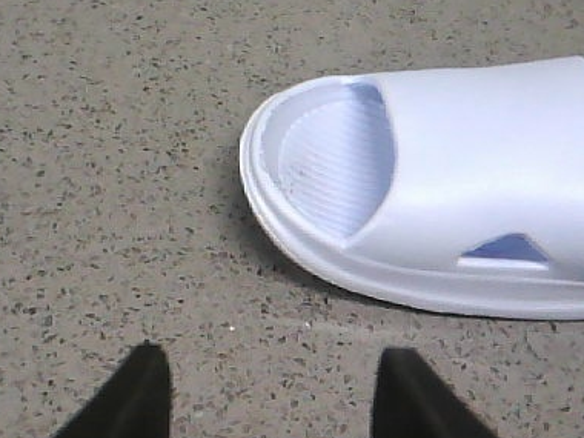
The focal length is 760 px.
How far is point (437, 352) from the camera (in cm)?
25.6
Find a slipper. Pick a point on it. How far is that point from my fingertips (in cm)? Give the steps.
Where the fingertips would meet: at (276, 400), depth ≈ 11.6 cm
Slipper: at (495, 191), depth ≈ 24.2 cm
Ahead = object depth - fingertip depth = 24.2 - 11.6 = 12.6 cm
Right of the fingertips ≈ 6.9 cm
Down from the fingertips ≈ -3.1 cm
Straight-line distance = sqrt(ahead^2 + right^2 + down^2) = sqrt(12.6^2 + 6.9^2 + (-3.1)^2) = 14.7 cm
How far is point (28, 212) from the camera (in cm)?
25.6
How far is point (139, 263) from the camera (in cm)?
25.3
